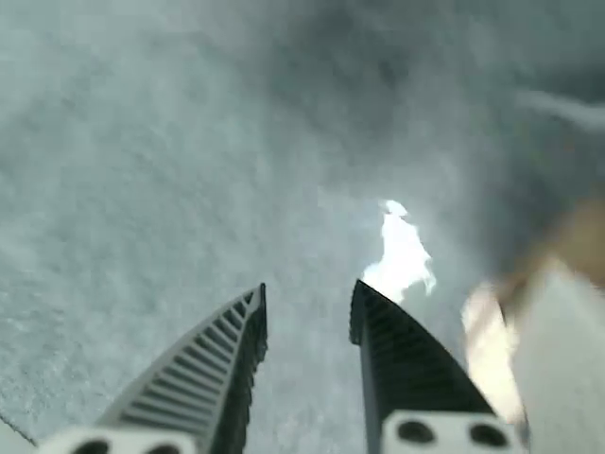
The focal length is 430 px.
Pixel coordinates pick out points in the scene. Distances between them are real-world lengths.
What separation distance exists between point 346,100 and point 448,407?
124 millimetres

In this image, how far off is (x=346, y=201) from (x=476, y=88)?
66 mm

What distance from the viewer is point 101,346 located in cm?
24.7

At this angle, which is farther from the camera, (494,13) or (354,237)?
(354,237)

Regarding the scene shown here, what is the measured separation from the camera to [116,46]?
0.186m

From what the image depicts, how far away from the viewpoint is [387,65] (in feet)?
0.537

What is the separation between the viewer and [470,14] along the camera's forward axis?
0.152 meters

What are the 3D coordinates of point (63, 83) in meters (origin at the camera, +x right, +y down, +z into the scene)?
(-0.110, -0.067, 0.198)

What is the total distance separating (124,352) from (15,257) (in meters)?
0.081

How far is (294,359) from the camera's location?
21.5cm

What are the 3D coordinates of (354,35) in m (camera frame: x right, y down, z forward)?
(0.021, -0.074, 0.163)

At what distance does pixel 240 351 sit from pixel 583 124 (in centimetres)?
14.4

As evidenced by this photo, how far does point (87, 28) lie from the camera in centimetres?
18.6

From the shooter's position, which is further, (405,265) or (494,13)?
(405,265)

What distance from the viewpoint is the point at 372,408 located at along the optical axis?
0.281 ft

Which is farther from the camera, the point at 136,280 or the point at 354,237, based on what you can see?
the point at 136,280

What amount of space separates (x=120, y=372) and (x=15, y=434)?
110 millimetres

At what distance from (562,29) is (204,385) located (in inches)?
6.33

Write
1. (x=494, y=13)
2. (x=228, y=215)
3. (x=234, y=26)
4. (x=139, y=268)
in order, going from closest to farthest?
(x=494, y=13)
(x=234, y=26)
(x=228, y=215)
(x=139, y=268)

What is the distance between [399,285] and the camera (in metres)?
0.189

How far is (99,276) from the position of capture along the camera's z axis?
231mm

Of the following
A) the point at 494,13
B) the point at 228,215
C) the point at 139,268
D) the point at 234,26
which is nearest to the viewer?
the point at 494,13

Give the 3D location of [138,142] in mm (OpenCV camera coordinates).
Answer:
(-75, -40, 199)
